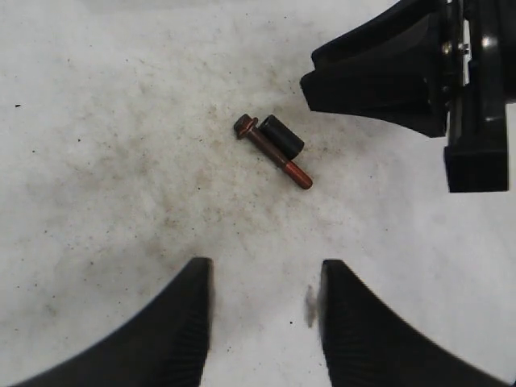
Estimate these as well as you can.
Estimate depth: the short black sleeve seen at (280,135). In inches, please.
~11.3 in

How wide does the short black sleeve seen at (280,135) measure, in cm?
~1.6 cm

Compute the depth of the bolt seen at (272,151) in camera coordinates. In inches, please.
~11.2 in

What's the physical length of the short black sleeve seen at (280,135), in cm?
~3.5 cm

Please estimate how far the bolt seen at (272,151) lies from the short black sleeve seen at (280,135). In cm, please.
~1.2 cm

